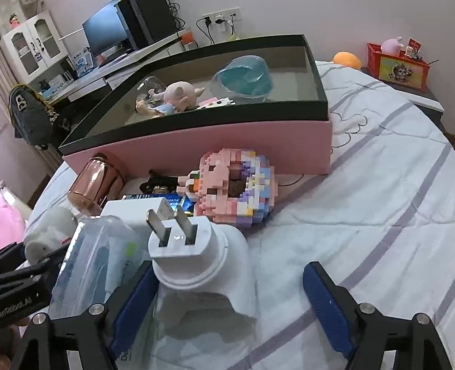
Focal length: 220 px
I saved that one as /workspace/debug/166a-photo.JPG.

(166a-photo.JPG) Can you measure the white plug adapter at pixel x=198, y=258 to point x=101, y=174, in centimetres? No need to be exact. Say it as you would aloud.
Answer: fifteen centimetres
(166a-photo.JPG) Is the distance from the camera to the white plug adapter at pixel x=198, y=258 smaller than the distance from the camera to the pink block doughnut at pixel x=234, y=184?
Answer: yes
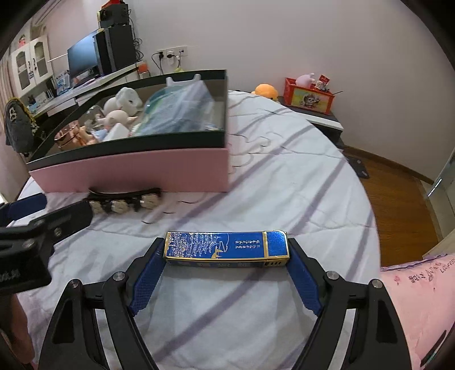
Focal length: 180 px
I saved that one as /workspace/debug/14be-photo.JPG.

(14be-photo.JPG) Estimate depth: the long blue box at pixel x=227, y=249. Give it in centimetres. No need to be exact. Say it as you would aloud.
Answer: ten centimetres
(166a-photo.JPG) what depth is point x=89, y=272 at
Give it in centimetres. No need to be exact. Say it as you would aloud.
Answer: nine centimetres
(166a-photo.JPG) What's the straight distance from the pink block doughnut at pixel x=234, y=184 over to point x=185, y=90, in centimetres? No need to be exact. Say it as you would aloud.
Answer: fifteen centimetres
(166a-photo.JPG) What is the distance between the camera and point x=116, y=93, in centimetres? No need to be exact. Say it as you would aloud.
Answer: twenty-nine centimetres
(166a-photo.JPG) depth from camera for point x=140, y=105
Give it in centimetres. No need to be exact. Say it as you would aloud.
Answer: twenty-one centimetres
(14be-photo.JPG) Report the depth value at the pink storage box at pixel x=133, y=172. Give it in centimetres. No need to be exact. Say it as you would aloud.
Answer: thirteen centimetres
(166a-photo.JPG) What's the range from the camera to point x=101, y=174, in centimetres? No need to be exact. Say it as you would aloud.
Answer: eighteen centimetres
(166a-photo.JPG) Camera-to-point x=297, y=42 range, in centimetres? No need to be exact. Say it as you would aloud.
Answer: twenty-seven centimetres
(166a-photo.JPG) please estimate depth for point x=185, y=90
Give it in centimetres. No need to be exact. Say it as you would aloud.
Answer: twenty-four centimetres
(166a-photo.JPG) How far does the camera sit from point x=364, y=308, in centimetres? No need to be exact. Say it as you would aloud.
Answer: six centimetres
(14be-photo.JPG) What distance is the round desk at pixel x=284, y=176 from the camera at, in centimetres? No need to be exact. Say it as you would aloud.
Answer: sixteen centimetres
